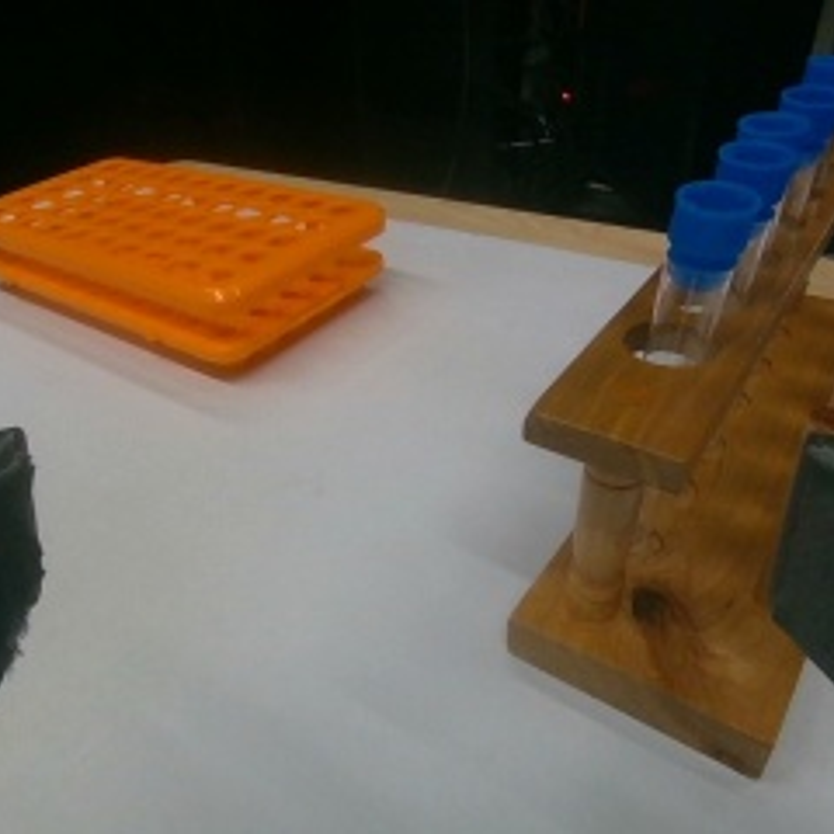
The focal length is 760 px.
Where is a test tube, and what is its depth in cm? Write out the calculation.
Location: (717, 206)
Edge pixels: (682, 362), (722, 182)
Size in pixels = sqrt((722 - 682)^2 + (362 - 182)^2) = 184 px
True size ≈ 4.1 cm
Depth = focal length * true size / size in pixels = 760 * 4.1 / 184 = 16.9 cm
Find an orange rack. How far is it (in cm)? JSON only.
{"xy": [199, 258], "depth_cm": 36.2}
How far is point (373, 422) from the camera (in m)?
0.318
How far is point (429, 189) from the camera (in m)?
1.646
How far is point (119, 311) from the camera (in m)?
0.384
